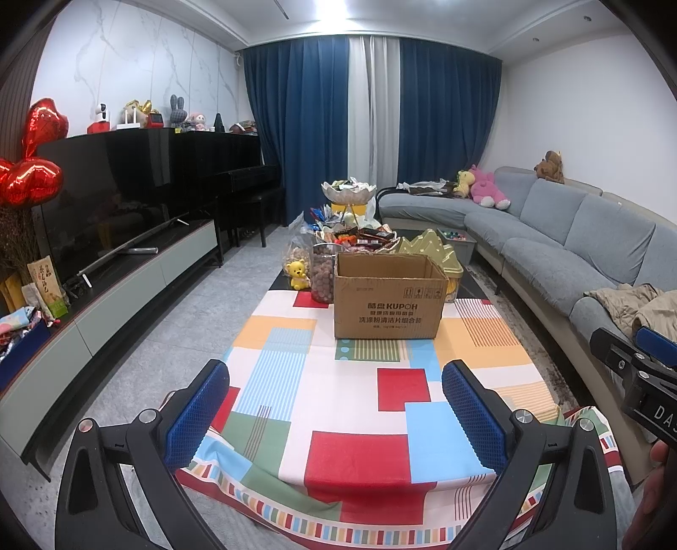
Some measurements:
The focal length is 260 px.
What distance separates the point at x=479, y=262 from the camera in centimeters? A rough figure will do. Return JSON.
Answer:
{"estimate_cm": 197}
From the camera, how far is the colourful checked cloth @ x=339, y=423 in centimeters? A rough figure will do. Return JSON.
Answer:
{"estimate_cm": 38}
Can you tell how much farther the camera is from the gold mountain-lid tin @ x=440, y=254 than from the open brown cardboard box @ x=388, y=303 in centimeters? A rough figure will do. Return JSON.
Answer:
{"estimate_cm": 15}
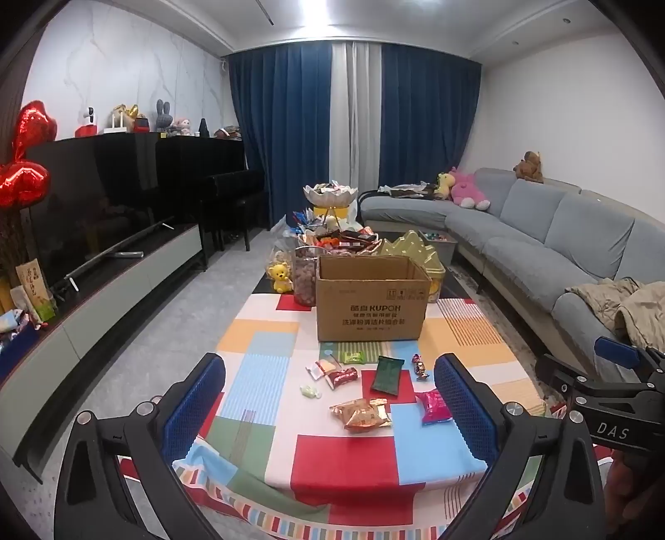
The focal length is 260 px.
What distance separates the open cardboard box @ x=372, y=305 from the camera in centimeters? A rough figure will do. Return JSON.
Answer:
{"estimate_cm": 51}
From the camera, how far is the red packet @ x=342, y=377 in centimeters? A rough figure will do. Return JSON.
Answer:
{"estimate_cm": 44}
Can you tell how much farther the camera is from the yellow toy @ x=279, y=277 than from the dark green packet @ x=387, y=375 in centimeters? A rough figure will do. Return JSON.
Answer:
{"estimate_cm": 29}
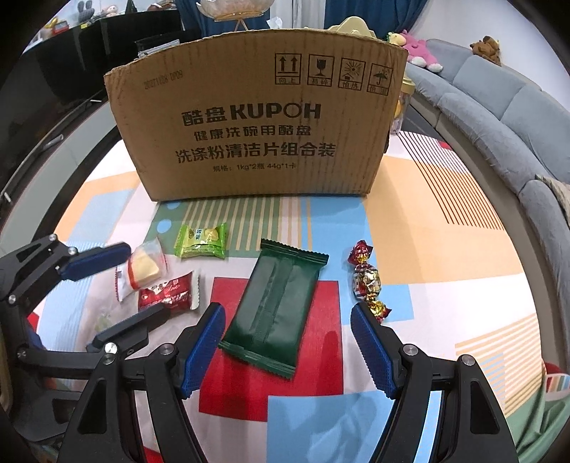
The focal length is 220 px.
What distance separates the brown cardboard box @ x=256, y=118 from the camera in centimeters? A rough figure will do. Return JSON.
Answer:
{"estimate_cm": 14}
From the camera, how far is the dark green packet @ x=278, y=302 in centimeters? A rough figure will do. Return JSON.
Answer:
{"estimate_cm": 15}
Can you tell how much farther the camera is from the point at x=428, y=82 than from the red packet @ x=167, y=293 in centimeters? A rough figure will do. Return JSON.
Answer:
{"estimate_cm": 70}
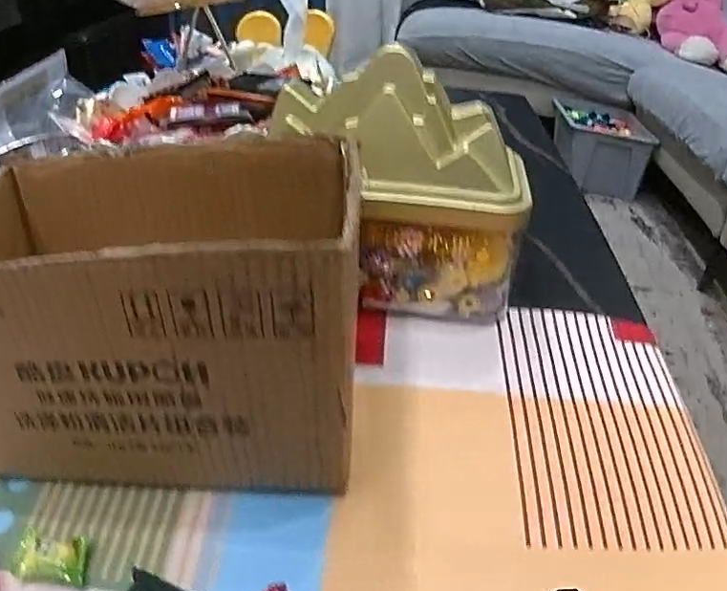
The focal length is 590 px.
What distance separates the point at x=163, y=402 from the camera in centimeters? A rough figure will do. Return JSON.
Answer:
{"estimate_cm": 27}
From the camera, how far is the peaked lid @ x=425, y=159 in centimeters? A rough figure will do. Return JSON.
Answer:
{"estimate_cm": 39}
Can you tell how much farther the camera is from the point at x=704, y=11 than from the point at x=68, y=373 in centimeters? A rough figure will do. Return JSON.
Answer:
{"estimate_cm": 158}
